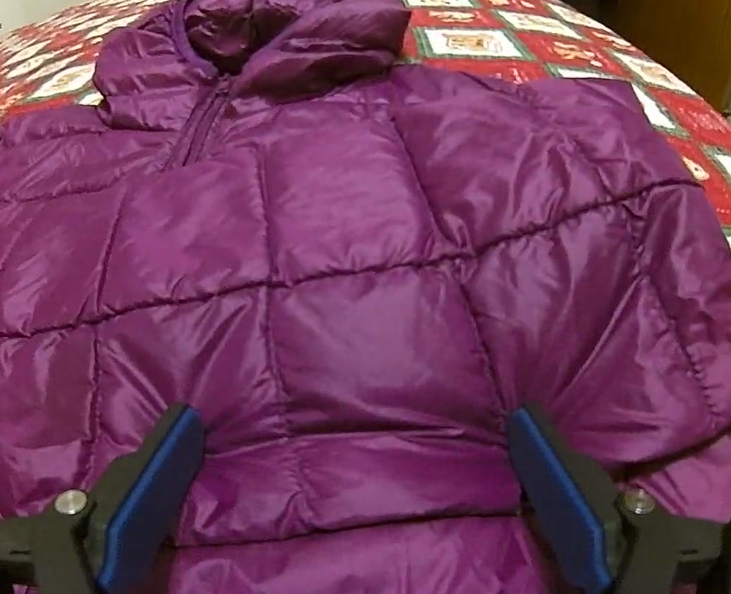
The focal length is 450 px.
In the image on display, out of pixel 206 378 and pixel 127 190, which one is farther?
pixel 127 190

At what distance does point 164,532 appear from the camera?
0.079m

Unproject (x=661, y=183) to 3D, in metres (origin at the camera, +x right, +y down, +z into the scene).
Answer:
(0.110, -0.042, 0.136)

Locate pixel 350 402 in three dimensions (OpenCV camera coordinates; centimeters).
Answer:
(-0.4, 2.7, 11.3)

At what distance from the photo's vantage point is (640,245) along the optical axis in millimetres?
130

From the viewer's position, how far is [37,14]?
1423 mm

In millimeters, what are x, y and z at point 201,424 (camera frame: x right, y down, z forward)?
(-43, 34, 108)

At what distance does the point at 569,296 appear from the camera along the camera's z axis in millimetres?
125

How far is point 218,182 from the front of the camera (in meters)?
0.187

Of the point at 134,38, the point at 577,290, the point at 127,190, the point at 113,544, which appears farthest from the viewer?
the point at 134,38

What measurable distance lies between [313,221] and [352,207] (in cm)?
1.6

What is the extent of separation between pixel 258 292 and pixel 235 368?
0.029 m

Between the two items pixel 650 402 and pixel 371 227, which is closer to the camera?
pixel 650 402

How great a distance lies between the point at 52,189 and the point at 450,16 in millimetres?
410

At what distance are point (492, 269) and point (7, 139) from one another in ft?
1.100

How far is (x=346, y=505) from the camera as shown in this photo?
0.094 meters

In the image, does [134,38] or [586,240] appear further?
[134,38]

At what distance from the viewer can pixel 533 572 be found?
0.080 m

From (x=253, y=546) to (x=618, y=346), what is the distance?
11.1 cm

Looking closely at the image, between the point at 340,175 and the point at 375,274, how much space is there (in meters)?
0.060

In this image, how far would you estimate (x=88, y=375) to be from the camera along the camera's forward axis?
0.123 meters

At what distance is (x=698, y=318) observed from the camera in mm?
111

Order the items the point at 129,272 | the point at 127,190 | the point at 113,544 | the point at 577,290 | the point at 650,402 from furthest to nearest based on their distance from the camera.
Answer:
the point at 127,190
the point at 129,272
the point at 577,290
the point at 650,402
the point at 113,544
